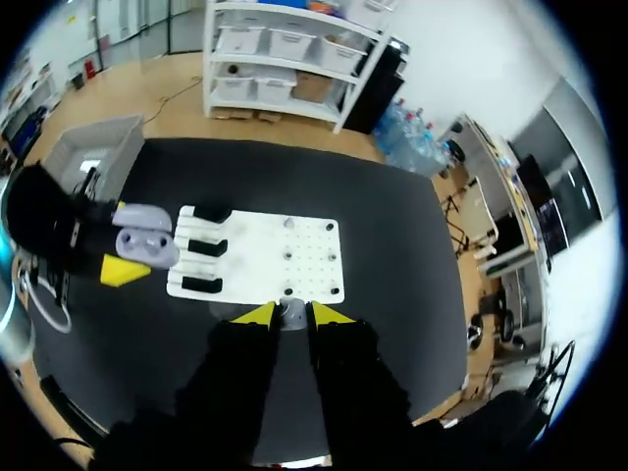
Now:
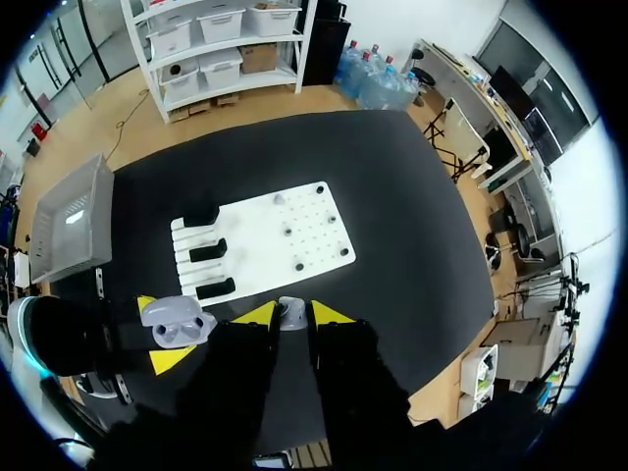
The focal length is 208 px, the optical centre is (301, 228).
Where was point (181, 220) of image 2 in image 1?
[191, 208]
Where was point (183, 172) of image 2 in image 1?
[209, 165]
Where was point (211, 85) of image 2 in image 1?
[259, 97]
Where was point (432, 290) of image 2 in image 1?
[406, 352]
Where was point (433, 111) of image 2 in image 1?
[455, 185]
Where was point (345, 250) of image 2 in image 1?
[336, 290]
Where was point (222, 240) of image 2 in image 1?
[224, 242]
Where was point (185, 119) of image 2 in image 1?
[225, 119]
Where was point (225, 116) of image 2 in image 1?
[261, 130]
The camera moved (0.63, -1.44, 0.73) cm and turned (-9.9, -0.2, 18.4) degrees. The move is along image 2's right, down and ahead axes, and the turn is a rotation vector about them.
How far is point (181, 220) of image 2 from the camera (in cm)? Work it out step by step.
Same point in image 1: (191, 208)
Lens distortion: too large to triangulate
Estimated depth ≈ 32.4 cm
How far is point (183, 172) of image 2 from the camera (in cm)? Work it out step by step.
Same point in image 1: (209, 165)
Lens distortion: too large to triangulate
Estimated depth ≈ 36.1 cm
